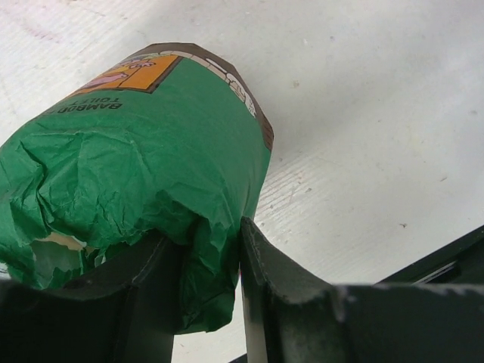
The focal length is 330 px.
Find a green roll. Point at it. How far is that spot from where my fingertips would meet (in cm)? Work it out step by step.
Where the fingertips would meet: at (210, 222), depth: about 14.9 cm
Green roll: at (140, 158), depth: about 10.8 cm
Forward = object depth - fingertip depth = 10.8 - 14.9 = -4.1 cm
Right of the fingertips: about -2.2 cm
Down from the fingertips: about -2.6 cm
Total distance = sqrt(forward^2 + right^2 + down^2) = sqrt((-4.1)^2 + (-2.2)^2 + (-2.6)^2) = 5.3 cm
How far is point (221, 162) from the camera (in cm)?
13.2
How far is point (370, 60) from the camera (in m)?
0.256
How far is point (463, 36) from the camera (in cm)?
24.8
